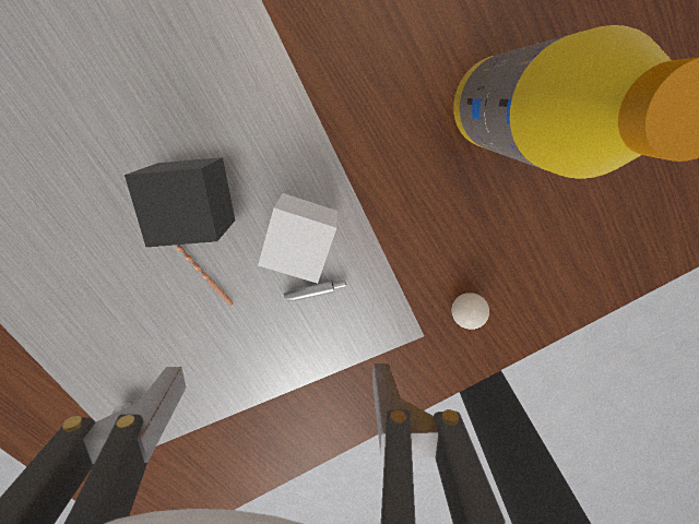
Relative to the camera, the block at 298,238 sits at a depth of 0.263 m.
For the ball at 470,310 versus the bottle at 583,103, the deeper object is the ball.
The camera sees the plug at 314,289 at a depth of 0.315 m.
